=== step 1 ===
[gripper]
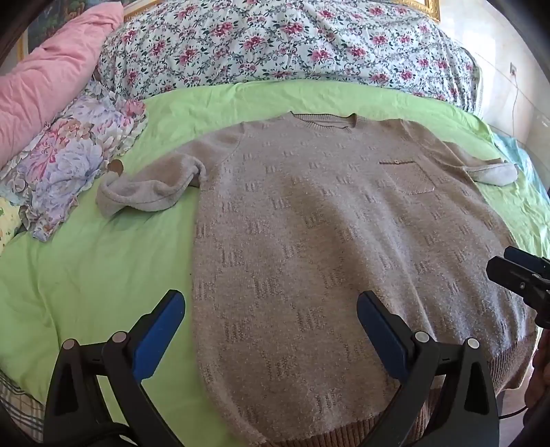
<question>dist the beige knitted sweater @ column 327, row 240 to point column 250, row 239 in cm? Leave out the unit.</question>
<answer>8.2</answer>
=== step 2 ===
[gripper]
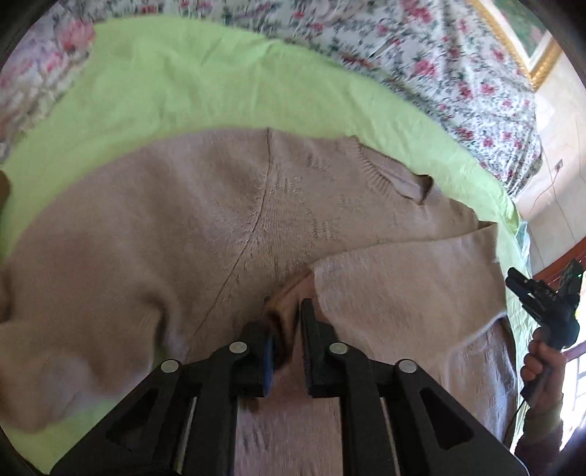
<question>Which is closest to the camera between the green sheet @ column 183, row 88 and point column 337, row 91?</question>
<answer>green sheet @ column 183, row 88</answer>
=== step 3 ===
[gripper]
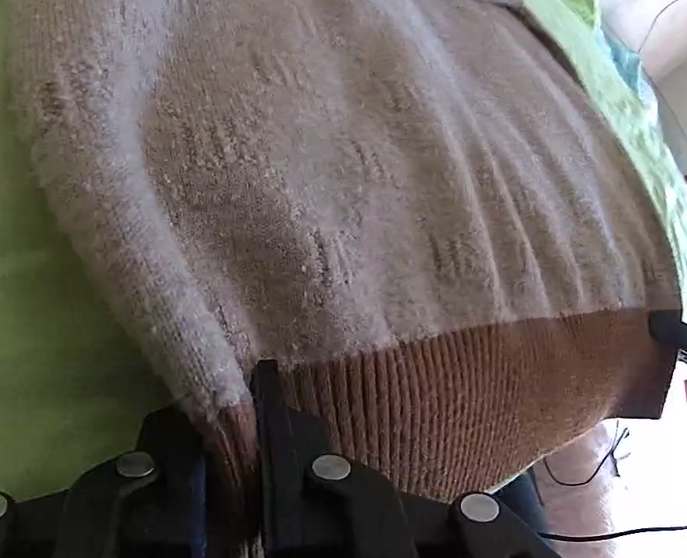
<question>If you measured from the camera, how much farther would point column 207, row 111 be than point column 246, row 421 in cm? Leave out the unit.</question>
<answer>4.6</answer>
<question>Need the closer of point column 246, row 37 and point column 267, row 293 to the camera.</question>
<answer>point column 267, row 293</answer>
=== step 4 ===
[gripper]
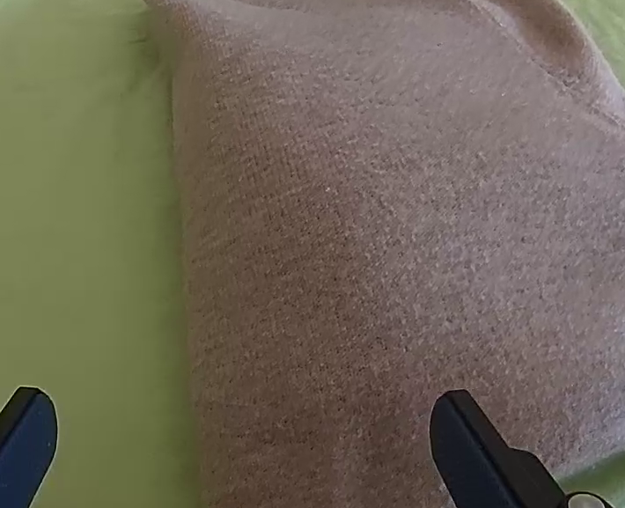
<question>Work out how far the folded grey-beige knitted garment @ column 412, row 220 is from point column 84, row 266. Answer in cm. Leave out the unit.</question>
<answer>12.7</answer>
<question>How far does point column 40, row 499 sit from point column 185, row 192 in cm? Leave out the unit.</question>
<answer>11.6</answer>
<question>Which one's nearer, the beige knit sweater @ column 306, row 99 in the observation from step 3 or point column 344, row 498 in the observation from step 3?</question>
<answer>point column 344, row 498 in the observation from step 3</answer>
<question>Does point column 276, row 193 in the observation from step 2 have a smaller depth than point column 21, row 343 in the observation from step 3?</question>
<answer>nope</answer>
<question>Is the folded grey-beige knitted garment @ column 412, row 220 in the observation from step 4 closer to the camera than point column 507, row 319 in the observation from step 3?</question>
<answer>yep</answer>
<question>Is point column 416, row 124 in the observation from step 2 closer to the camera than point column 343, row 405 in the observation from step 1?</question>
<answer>nope</answer>
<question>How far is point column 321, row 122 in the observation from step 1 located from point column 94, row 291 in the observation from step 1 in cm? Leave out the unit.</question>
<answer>50.8</answer>
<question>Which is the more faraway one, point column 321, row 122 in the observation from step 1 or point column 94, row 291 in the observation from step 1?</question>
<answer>point column 321, row 122 in the observation from step 1</answer>
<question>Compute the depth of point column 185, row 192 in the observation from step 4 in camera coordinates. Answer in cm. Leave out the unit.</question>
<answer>18.4</answer>
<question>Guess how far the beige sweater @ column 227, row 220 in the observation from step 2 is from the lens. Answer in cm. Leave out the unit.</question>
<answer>14.7</answer>
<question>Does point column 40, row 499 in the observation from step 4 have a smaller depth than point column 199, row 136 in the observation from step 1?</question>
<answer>yep</answer>
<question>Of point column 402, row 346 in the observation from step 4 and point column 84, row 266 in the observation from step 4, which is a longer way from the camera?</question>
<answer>point column 84, row 266 in the observation from step 4</answer>
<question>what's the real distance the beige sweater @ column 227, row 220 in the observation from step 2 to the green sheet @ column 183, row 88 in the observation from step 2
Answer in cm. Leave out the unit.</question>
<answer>17.6</answer>
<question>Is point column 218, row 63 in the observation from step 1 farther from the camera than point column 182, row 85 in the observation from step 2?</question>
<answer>yep</answer>
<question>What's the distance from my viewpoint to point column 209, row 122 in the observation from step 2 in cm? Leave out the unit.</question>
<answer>19.2</answer>
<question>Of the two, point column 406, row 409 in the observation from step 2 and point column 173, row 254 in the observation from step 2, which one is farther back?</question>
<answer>point column 173, row 254 in the observation from step 2</answer>
